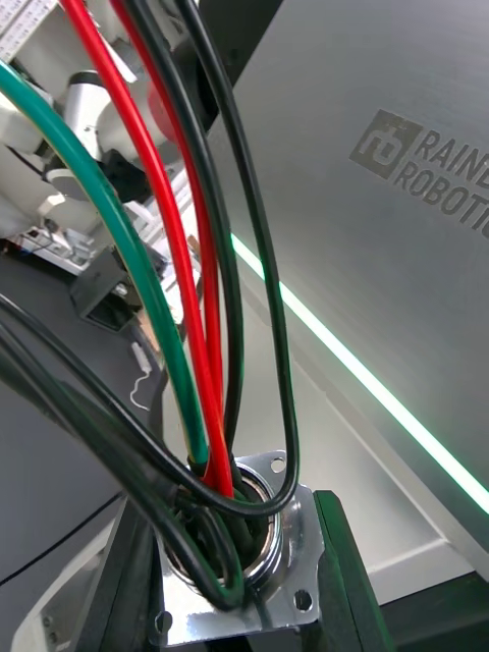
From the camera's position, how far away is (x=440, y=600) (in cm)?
10.9

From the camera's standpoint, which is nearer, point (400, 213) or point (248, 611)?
point (248, 611)

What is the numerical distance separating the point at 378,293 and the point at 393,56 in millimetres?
74

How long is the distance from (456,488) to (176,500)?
65 millimetres

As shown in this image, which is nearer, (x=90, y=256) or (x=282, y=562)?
(x=282, y=562)

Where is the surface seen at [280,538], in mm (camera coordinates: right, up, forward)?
(9, -50, 93)

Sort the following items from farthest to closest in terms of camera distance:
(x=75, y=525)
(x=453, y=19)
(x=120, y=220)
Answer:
(x=75, y=525), (x=453, y=19), (x=120, y=220)

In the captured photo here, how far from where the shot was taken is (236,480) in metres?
0.10

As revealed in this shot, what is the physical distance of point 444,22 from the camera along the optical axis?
4.34 inches

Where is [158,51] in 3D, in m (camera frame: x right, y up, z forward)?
(-0.014, 0.046, 0.067)

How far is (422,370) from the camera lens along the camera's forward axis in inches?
4.05

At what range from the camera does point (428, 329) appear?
0.10m

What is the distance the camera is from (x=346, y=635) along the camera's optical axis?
0.07 meters

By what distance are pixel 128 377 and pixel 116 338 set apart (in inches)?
17.72

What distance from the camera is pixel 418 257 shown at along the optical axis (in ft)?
0.35

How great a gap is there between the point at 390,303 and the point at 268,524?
66 millimetres

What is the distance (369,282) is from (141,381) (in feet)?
9.05

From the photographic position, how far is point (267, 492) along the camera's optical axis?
0.330ft

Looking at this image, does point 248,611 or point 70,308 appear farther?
point 70,308

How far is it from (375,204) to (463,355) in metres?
0.05

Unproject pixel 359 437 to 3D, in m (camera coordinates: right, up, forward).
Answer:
(0.036, -0.035, 0.122)

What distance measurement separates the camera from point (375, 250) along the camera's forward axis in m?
0.12

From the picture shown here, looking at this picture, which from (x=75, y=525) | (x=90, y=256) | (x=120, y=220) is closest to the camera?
(x=120, y=220)
